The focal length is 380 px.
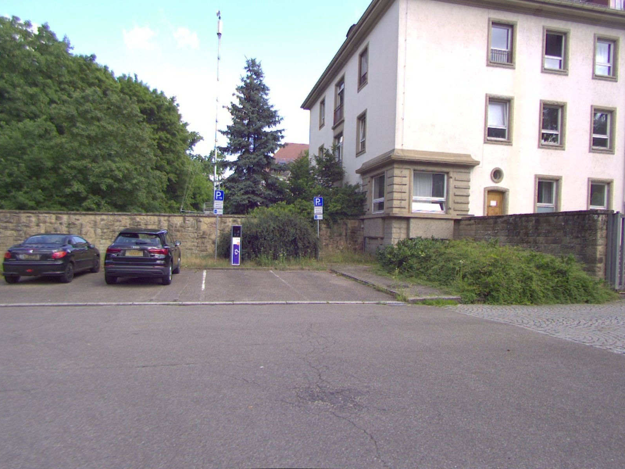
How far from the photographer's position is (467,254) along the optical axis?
11.6 metres

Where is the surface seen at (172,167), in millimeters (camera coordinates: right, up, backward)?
(-16860, 7782, -45563)

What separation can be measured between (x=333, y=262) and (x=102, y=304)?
35.4 feet

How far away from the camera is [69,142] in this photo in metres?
25.5

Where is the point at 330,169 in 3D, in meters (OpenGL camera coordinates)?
(1.05, 3.68, -22.83)

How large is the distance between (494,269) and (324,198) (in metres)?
11.3

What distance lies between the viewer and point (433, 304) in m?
9.26

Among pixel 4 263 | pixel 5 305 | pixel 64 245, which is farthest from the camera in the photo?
pixel 64 245

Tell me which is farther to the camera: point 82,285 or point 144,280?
point 144,280

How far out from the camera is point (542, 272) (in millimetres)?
10919

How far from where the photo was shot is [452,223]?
1835 cm

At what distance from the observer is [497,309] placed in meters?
8.73

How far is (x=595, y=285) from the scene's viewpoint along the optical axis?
11.6m

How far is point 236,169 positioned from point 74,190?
1425cm

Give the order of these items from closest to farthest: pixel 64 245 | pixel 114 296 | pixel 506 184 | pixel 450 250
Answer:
pixel 114 296 < pixel 64 245 < pixel 450 250 < pixel 506 184

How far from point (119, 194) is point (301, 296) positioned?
74.0ft

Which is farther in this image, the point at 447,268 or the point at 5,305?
the point at 447,268

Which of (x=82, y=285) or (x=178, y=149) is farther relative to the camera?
(x=178, y=149)

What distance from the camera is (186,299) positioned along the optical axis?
8.80m

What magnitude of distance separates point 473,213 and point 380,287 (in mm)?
7949

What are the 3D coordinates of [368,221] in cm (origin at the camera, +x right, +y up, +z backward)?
(276, 62, -1937)

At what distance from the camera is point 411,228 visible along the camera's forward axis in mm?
17617

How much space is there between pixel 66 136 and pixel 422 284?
29.2 metres
